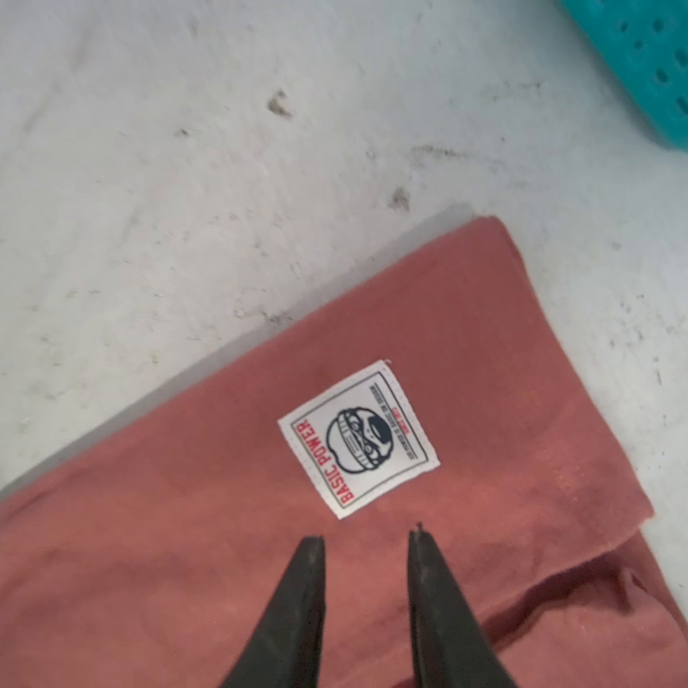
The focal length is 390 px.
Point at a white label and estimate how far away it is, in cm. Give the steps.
Location: (356, 438)
Opposite edges: (305, 469), (413, 410)
Apparent size = √((413 − 305)² + (469 − 410)²) = 123 px
Real size ≈ 4.4 cm
Distance from the camera = focal length × real size ÷ apparent size = 390 × 4.4 ÷ 123 = 14.0 cm
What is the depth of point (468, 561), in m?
0.137
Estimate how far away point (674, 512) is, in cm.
13.9
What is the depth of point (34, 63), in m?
0.147
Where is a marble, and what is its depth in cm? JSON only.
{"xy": [81, 218], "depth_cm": 14.4}
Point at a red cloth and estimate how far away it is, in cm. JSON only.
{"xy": [108, 581], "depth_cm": 13.7}
